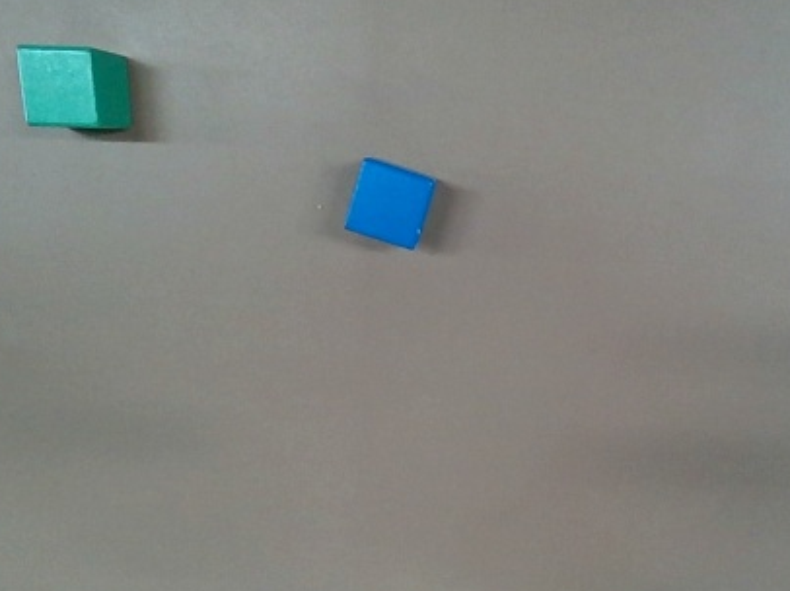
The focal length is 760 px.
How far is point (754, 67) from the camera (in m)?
0.518
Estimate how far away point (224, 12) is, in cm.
51.5
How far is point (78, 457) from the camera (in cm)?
60.9
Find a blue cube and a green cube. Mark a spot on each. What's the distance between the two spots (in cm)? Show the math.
Blue cube: pixel (394, 197), depth ≈ 50.5 cm
Green cube: pixel (72, 86), depth ≈ 48.1 cm
Difference across the image ≈ 21.6 cm
Depth difference = 50.5 - 48.1 = 2.4 cm
Straight-line distance = sqrt(difference across the image^2 + depth difference^2) = sqrt(21.6^2 + 2.4^2) = 21.7 cm
